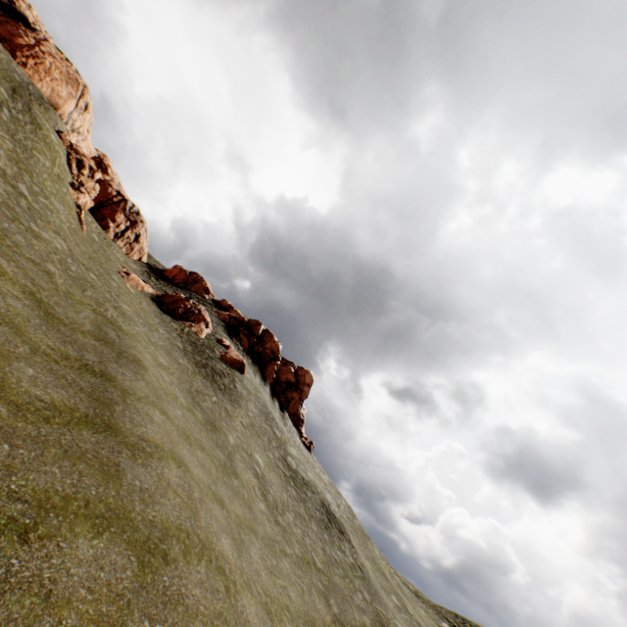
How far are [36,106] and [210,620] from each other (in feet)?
120

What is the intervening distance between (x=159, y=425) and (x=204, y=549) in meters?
4.68

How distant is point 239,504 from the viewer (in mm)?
14414

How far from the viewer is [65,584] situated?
16.4 ft

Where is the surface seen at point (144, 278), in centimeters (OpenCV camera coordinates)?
(-1910, -393, 3544)

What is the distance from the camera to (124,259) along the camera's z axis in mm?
35500

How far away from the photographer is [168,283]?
40.9 m

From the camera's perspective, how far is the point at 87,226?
29.0 metres

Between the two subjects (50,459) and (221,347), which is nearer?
(50,459)

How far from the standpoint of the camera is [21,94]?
23.7 meters

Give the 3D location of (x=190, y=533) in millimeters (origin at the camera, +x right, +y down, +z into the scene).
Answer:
(-3303, 5908, 8422)

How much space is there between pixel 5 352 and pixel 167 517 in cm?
608

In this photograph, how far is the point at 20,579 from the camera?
463 cm

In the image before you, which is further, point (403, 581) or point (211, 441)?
point (403, 581)

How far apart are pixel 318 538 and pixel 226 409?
10.7m

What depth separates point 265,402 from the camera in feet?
105

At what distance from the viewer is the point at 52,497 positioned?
5.99 metres

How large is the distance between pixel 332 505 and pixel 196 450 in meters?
17.6

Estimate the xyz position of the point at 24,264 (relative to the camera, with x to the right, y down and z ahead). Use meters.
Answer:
(-12.09, -2.07, 13.13)

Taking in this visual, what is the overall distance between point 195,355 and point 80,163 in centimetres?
2136

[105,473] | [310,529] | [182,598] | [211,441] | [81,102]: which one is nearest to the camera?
[182,598]

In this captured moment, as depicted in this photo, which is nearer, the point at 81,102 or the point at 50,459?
the point at 50,459

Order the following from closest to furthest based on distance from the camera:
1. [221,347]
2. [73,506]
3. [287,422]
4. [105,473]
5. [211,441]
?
[73,506] < [105,473] < [211,441] < [221,347] < [287,422]
